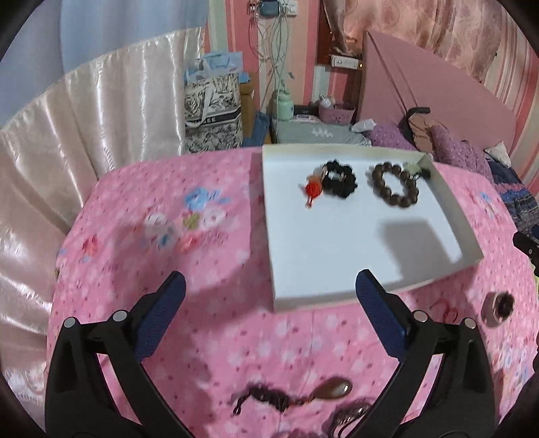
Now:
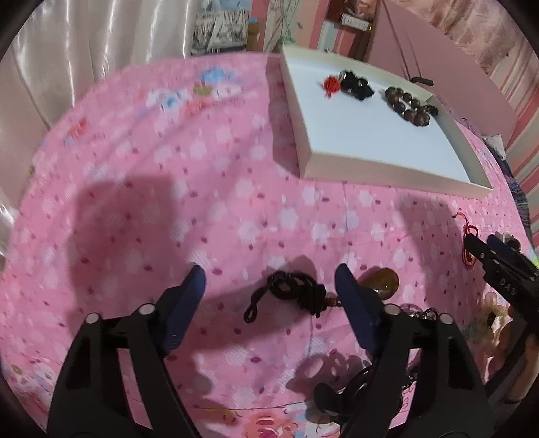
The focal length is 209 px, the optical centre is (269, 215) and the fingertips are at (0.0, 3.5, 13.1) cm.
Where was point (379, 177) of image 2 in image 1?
[348, 301]
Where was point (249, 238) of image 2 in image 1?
[236, 363]
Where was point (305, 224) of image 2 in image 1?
[277, 352]
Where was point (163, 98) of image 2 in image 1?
[158, 230]
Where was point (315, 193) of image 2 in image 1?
[286, 326]
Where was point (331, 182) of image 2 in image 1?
[301, 313]
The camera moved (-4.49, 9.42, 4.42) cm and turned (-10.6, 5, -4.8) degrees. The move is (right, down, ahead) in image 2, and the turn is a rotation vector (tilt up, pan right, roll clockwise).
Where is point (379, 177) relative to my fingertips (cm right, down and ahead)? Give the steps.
In image 1: (348, 301)
Lens distortion: too large to triangulate
Depth ≈ 16.7 cm
Right of the camera ≈ 10.0 cm
Down from the camera ≈ -3.4 cm
Offset = (right, down, depth) − fingertips = (10.0, -3.4, 16.7) − (0.0, 3.5, 13.1) = (10.0, -6.9, 3.6) cm
Would closing now pinch that exact spot? no
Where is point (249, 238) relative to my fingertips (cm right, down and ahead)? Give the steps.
In image 1: (236, 363)
Lens distortion: too large to triangulate
Depth ≈ 14.0 cm
Right of the camera = (x − centre x) × depth / focal length = (249 − 269) × 14.0 / 209 = -1.3 cm
Down from the camera = (y − centre y) × depth / focal length = (238 − 215) × 14.0 / 209 = 1.5 cm
Offset = (right, down, depth) − fingertips = (-1.3, 1.5, 14.0) − (0.0, 3.5, 13.1) = (-1.3, -2.0, 0.9) cm
Would closing now pinch that exact spot? maybe
